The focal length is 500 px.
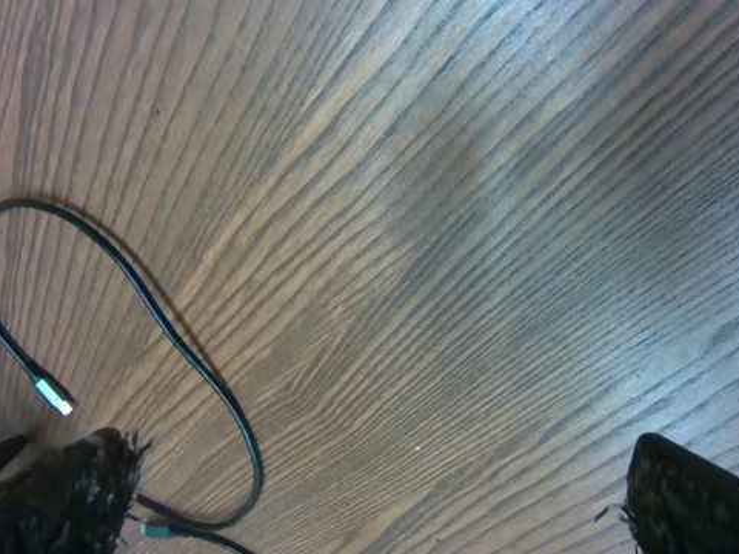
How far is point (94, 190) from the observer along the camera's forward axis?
0.843 feet

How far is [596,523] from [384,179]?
0.617 feet

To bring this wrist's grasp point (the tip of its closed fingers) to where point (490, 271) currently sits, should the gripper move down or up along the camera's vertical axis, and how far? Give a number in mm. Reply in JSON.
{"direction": "up", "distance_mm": 37}

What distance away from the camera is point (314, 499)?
0.982 ft

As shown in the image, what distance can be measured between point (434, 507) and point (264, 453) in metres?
0.10

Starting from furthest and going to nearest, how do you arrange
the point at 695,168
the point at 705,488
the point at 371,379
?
the point at 371,379, the point at 695,168, the point at 705,488

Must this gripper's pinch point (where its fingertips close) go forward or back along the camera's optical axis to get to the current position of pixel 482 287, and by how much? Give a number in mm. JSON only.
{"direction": "forward", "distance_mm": 106}

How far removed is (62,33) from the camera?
0.734 feet

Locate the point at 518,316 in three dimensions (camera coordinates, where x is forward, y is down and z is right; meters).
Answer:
(0.201, 0.016, 0.060)

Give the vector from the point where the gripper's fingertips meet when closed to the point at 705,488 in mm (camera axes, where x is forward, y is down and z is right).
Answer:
(-22, -3, 47)

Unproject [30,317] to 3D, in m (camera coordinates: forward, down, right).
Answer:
(0.326, 0.026, -0.217)

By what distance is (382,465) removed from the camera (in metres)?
0.27

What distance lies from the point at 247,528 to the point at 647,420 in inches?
10.42

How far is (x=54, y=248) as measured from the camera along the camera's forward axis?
11.33 inches

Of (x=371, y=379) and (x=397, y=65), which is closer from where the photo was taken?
(x=397, y=65)

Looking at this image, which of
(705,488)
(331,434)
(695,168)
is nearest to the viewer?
(705,488)

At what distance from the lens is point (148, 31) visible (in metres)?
0.21

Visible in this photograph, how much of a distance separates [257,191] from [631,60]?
0.495 feet

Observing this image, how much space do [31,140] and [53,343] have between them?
0.14m

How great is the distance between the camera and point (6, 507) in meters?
0.07

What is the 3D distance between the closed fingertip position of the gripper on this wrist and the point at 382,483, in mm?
194

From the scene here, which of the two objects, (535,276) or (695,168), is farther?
(535,276)

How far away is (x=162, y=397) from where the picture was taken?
0.31 meters

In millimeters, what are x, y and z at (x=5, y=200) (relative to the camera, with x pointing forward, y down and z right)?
(285, -43, -204)

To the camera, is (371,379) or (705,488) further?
(371,379)

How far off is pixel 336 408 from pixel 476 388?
0.252 ft

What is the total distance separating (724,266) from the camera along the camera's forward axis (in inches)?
6.47
